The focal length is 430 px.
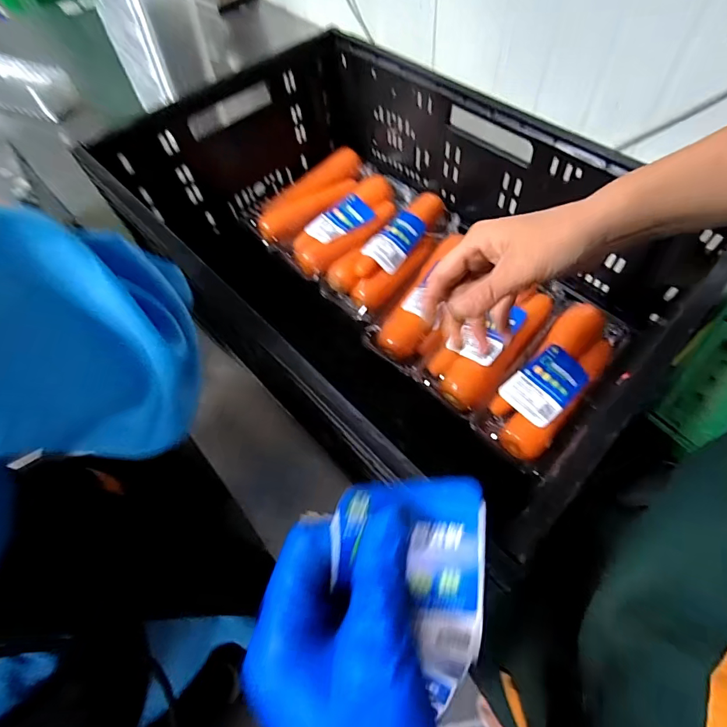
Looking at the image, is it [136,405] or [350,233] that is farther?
[350,233]

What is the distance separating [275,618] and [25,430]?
17.3cm

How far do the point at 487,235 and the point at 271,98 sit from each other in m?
0.48

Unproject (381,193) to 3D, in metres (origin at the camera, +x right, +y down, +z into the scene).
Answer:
(0.032, -0.274, 0.653)

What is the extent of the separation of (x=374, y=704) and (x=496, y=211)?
1.897 ft

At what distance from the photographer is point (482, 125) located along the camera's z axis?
49.7cm

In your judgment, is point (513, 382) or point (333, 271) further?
point (333, 271)

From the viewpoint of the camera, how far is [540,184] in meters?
0.49

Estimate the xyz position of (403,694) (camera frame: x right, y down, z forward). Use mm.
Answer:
(15, 110, 159)

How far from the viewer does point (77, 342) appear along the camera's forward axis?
0.833 feet

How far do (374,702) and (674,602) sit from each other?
5.71 inches

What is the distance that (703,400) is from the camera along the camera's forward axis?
0.50 meters

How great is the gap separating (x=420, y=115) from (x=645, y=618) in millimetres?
585

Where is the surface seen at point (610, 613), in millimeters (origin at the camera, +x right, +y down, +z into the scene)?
(132, 130, 237)

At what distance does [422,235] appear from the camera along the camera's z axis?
0.60m

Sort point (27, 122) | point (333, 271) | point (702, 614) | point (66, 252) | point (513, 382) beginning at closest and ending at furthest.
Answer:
point (702, 614), point (66, 252), point (513, 382), point (333, 271), point (27, 122)

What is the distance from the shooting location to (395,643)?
0.16 m

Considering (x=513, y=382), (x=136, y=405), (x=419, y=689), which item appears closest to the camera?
(x=419, y=689)

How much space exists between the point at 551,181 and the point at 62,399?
20.31 inches

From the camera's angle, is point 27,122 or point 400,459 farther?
point 27,122

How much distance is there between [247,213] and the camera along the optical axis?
0.68 metres

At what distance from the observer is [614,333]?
0.53m

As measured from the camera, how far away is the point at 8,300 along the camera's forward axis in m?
0.23
